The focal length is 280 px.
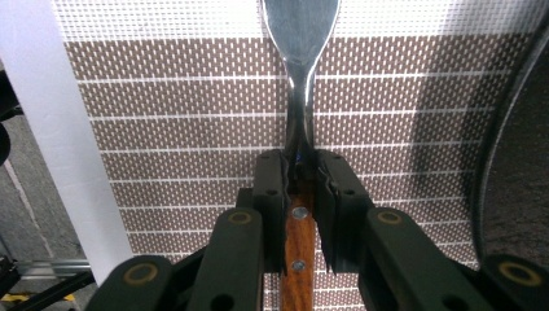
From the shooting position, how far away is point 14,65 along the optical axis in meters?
0.091

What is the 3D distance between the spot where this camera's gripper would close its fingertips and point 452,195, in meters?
0.067

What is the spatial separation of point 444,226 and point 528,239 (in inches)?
1.10

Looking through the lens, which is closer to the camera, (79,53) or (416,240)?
(416,240)

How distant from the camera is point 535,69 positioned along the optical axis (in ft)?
0.198

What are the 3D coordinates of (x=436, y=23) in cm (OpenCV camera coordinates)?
(5.1, -4.1, 8.8)

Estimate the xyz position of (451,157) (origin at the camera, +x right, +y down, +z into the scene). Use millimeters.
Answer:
(69, 1, 109)

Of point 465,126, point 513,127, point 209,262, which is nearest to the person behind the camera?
point 209,262

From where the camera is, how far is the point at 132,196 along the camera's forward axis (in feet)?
0.381

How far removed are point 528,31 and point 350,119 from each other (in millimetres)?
61

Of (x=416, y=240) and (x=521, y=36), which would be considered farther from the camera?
(x=521, y=36)

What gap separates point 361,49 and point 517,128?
0.052 m

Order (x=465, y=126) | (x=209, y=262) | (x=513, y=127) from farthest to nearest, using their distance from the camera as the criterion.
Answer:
(x=465, y=126), (x=513, y=127), (x=209, y=262)

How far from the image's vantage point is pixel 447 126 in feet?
0.339

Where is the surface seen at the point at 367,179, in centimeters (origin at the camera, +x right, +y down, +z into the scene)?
(3.7, 1.0, 11.3)

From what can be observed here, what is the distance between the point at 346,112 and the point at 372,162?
0.024 meters

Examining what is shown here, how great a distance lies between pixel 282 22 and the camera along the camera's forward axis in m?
0.070

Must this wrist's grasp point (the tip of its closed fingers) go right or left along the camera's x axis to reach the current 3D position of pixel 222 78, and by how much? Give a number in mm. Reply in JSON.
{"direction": "left", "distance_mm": 26}

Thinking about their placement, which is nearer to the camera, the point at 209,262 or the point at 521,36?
the point at 209,262

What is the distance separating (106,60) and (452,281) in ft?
0.360

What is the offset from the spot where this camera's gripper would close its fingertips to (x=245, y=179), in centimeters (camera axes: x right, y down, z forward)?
(-2.0, 0.3, 0.1)

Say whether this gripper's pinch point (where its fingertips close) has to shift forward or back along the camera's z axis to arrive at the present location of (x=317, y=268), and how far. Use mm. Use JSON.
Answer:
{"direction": "forward", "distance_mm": 27}

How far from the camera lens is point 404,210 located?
0.395 ft

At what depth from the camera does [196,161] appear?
4.30 inches

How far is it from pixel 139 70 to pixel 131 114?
0.054 ft

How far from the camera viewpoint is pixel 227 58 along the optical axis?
92 mm

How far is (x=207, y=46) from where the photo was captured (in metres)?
0.090
